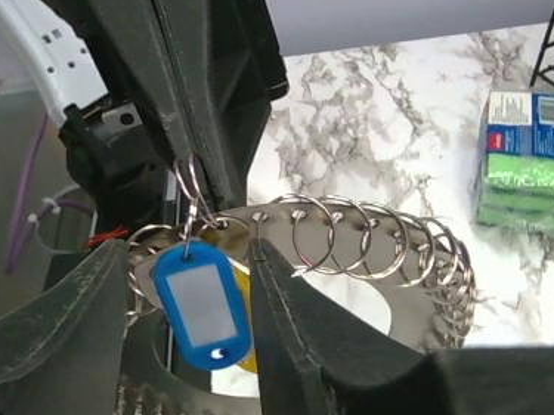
Between the green sponge pack @ column 526, row 189 and the blue tag @ column 195, row 281, the one more in the foreground is the blue tag.
The width of the blue tag @ column 195, row 281 is 0.8 inches.
The longest measurement of the blue tag @ column 195, row 281 is around 1.4 inches.
